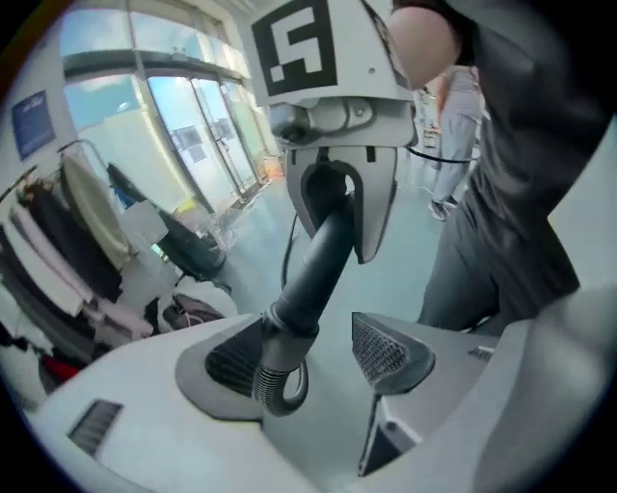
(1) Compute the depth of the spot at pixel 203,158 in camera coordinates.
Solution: 167.3 cm
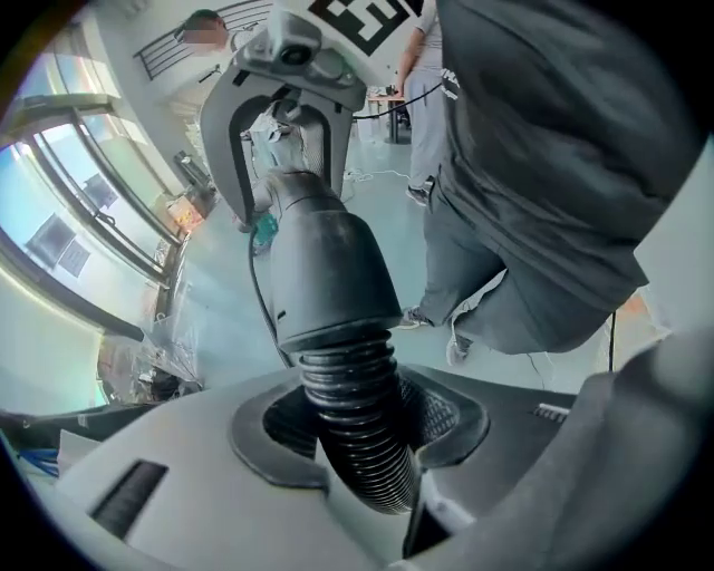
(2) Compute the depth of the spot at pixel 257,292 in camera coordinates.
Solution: 114.5 cm
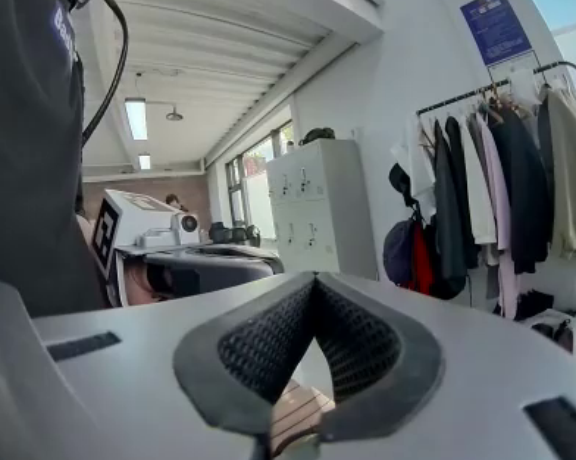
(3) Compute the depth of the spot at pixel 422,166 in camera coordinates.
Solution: 107.6 cm
